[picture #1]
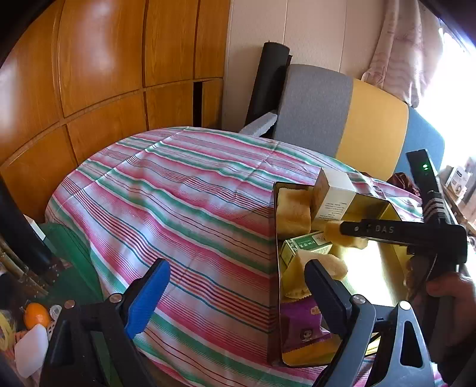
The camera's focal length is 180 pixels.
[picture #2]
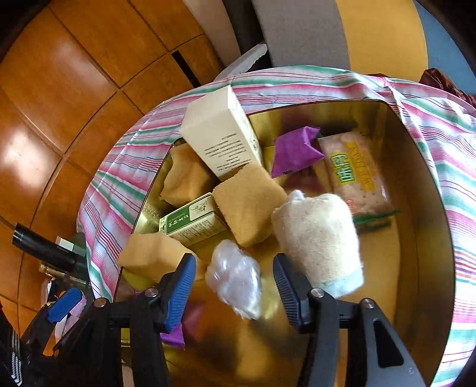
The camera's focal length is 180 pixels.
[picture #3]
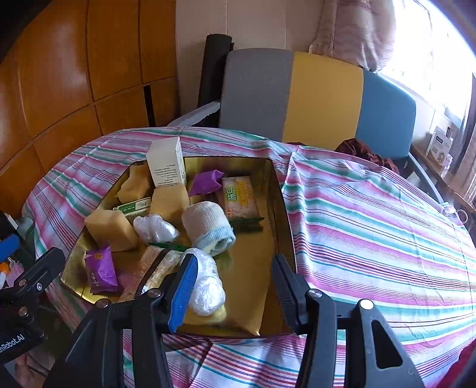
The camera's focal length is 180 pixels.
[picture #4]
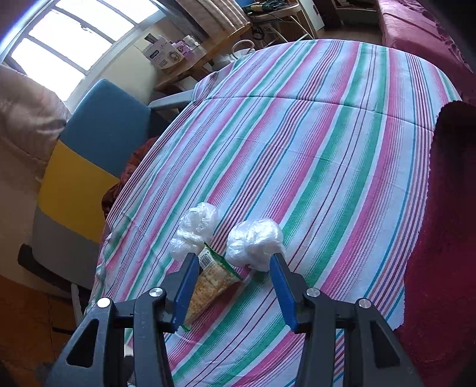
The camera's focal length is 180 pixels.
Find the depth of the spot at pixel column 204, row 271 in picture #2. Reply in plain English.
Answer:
The camera is separated from the spot at pixel column 204, row 271 in picture #2 by 17 cm.
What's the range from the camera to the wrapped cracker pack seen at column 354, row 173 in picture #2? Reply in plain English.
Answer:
The distance from the camera to the wrapped cracker pack seen at column 354, row 173 in picture #2 is 13 cm.
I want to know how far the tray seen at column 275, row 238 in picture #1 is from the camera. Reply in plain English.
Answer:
The estimated depth of the tray seen at column 275, row 238 in picture #1 from the camera is 23 cm.
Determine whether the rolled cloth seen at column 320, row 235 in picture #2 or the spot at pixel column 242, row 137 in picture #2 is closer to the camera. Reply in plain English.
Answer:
In the depth comparison of the rolled cloth seen at column 320, row 235 in picture #2 and the spot at pixel column 242, row 137 in picture #2, the closer one is the rolled cloth seen at column 320, row 235 in picture #2.
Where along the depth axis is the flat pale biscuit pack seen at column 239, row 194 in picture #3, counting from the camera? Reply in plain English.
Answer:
The camera depth at the flat pale biscuit pack seen at column 239, row 194 in picture #3 is 29 cm.
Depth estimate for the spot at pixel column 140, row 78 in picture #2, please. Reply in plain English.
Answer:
The distance from the camera to the spot at pixel column 140, row 78 in picture #2 is 65 cm.
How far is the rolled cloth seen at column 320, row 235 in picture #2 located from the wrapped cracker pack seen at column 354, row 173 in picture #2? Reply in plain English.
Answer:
The straight-line distance between the rolled cloth seen at column 320, row 235 in picture #2 and the wrapped cracker pack seen at column 354, row 173 in picture #2 is 8 cm.
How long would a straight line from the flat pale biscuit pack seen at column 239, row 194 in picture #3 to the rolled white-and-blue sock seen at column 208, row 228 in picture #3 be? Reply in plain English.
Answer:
Between the flat pale biscuit pack seen at column 239, row 194 in picture #3 and the rolled white-and-blue sock seen at column 208, row 228 in picture #3, the distance is 10 cm.
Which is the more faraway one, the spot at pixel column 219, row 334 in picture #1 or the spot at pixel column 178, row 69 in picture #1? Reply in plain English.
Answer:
For the spot at pixel column 219, row 334 in picture #1 versus the spot at pixel column 178, row 69 in picture #1, the deeper object is the spot at pixel column 178, row 69 in picture #1.
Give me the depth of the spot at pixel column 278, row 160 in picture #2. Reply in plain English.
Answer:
The distance between the lens and the spot at pixel column 278, row 160 in picture #2 is 17 cm.
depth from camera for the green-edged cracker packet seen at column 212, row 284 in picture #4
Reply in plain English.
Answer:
Looking through the camera, the green-edged cracker packet seen at column 212, row 284 in picture #4 is about 17 cm away.
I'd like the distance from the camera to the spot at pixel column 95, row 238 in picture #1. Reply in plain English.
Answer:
The spot at pixel column 95, row 238 in picture #1 appears at a camera distance of 24 cm.
